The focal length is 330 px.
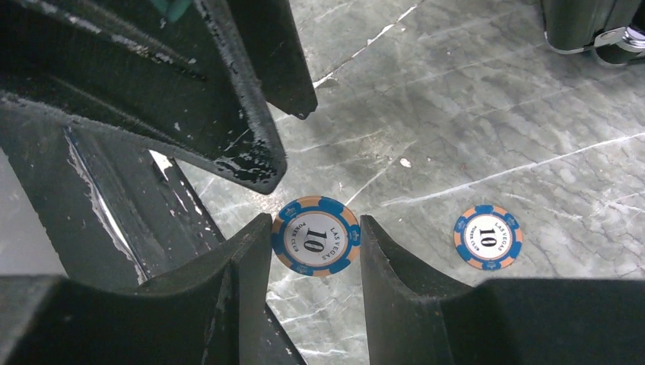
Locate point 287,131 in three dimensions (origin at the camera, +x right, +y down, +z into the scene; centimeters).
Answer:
(-3.0, -3.6, 24.1)

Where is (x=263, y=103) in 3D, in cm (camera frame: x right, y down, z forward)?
(-1.7, -2.0, 8.4)

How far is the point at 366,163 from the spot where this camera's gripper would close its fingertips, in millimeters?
89

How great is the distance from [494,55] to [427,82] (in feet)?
0.154

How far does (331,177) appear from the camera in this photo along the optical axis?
0.755ft

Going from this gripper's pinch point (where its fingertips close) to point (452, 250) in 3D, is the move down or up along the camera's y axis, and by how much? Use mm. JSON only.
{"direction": "down", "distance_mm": 26}

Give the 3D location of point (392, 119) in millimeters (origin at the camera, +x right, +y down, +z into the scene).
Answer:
(44, -42, 228)

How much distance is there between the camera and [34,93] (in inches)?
2.91

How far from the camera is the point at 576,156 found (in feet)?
0.667

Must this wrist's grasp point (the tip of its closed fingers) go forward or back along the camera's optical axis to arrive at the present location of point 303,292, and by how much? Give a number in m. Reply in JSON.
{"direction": "forward", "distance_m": 0.074}

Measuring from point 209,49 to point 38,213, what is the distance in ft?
0.942

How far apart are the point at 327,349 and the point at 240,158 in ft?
0.564

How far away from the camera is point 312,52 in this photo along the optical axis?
0.805 ft

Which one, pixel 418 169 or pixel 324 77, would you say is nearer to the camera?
pixel 418 169

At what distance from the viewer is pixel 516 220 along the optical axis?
7.97 inches

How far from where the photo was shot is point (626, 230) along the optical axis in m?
0.193

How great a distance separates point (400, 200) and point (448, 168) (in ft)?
0.123

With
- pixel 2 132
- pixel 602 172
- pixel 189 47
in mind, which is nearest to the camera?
pixel 189 47

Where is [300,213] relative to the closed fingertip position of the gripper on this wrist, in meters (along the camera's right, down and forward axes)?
(-0.006, -0.005, -0.009)

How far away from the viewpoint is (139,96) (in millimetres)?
82

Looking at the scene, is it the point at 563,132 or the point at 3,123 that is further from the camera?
the point at 3,123

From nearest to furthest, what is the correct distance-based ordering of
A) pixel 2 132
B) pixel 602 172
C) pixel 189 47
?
1. pixel 189 47
2. pixel 602 172
3. pixel 2 132

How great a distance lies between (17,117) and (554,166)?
41.8cm

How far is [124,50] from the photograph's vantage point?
76 mm

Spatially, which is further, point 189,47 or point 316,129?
point 316,129

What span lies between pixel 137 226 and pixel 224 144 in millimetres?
206

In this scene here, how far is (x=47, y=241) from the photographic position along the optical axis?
260 mm
